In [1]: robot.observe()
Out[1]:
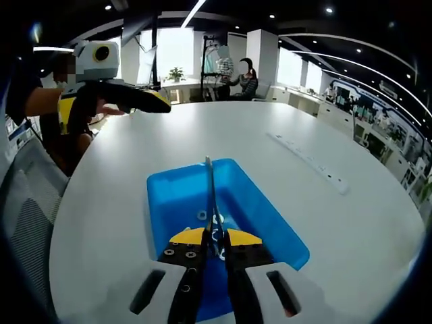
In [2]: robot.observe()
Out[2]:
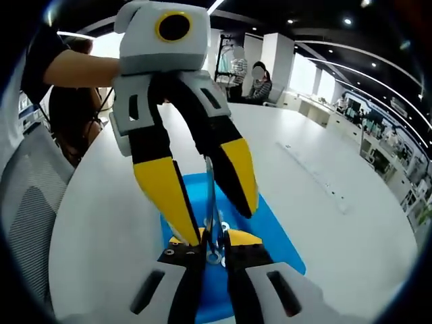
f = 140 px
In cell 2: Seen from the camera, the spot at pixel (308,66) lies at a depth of 3.332 m.
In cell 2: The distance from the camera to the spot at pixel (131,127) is 0.073 m.
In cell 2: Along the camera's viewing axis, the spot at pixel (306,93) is 3.914 m out.
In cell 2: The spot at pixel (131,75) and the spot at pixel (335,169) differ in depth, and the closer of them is the spot at pixel (131,75).
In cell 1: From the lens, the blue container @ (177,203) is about 0.197 m away.
